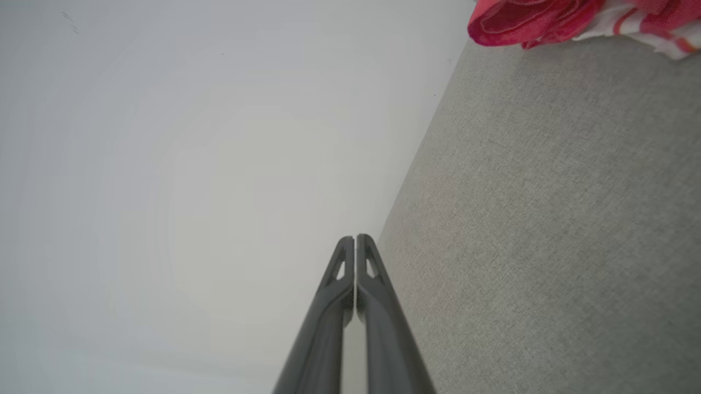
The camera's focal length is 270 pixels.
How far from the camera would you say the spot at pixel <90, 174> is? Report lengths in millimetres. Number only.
499
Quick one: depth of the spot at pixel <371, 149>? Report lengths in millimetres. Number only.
538
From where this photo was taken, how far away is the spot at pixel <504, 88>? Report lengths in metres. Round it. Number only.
0.24
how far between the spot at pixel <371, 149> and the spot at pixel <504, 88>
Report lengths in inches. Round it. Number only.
12
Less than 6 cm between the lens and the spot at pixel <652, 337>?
nope
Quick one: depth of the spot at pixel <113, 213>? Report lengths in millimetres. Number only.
532
